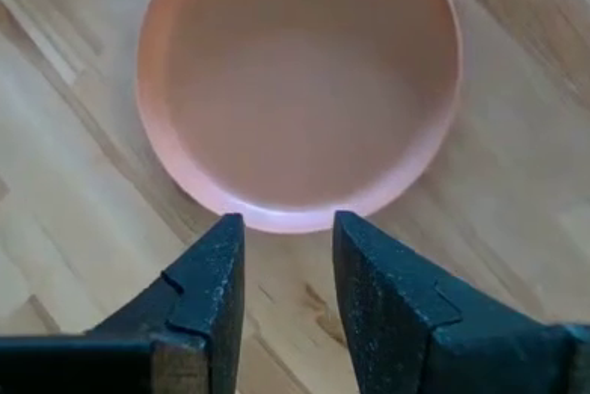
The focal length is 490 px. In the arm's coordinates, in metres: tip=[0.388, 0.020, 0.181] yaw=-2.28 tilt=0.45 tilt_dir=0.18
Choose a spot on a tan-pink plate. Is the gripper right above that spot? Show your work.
Tan-pink plate: at (302, 58)
Going straight down, the gripper lands at: (373, 157)
Offset right in the picture ≈ -0.042 m
Offset up in the picture ≈ 0.059 m
Picture right, in the arm's axes = (cos(yaw), sin(yaw)) = (cos(-2.28), sin(-2.28)) = (-0.651, -0.759)
Picture up, in the arm's axes = (-sin(yaw), cos(yaw)) = (0.759, -0.651)
Move = offset right × picture right + offset up × picture up = -0.042 × (-0.651, -0.759) + 0.059 × (0.759, -0.651) = (0.072, -0.007) m
Target = tip + move = (0.388, 0.020) + (0.072, -0.007) = (0.460, 0.013) m
Length of the move = √(0.072² + (-0.007)²) = 0.072 m
Lined up (within 0.02 m)? 0.072 ≥ 0.02, so no
